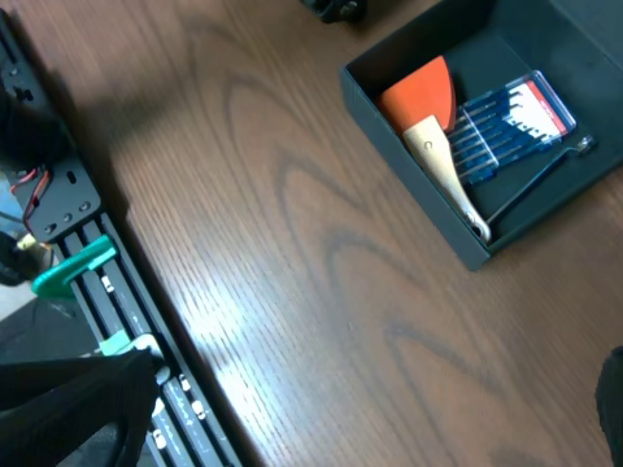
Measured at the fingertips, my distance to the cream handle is thirty-one centimetres.
